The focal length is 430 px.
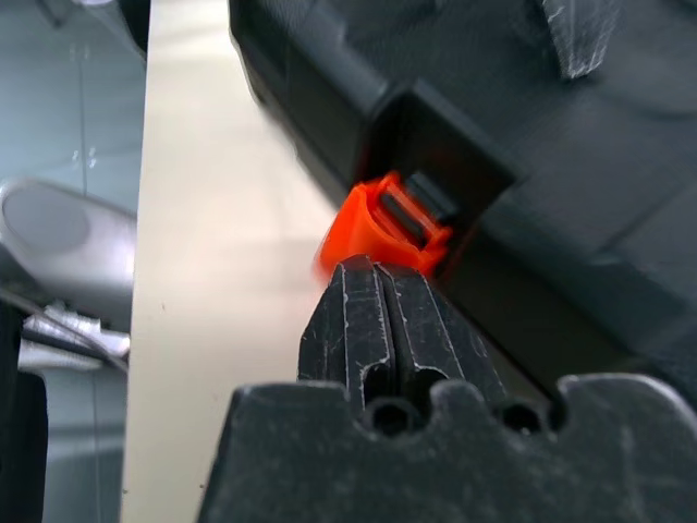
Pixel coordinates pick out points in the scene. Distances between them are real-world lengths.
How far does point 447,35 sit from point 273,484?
0.116 metres

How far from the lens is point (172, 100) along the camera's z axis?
0.192 meters

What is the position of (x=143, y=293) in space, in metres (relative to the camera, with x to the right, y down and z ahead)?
(-0.068, 0.012, 0.145)

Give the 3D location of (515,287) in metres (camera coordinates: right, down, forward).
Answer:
(0.034, 0.005, 0.084)

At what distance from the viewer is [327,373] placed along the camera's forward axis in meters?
0.063

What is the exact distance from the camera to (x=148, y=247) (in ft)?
0.504

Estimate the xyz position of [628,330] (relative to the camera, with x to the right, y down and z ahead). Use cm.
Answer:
(4.9, 1.2, 7.3)

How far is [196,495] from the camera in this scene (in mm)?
114

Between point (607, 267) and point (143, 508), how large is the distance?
0.123 meters

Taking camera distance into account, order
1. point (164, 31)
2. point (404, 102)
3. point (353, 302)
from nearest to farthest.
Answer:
point (353, 302) → point (404, 102) → point (164, 31)

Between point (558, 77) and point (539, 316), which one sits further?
point (558, 77)

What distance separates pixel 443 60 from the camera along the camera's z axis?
0.112m

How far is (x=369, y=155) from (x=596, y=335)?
6.6 cm

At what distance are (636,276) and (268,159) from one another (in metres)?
0.137

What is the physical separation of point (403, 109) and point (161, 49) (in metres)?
0.163

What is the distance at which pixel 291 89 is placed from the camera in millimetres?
131

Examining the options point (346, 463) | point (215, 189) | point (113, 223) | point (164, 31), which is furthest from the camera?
point (113, 223)

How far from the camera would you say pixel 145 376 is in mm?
131

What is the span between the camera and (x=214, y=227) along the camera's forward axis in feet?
0.521

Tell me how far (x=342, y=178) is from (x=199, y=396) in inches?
3.04

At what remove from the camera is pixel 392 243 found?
107 millimetres

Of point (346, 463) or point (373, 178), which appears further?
point (373, 178)

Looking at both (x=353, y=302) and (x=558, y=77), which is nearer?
(x=353, y=302)
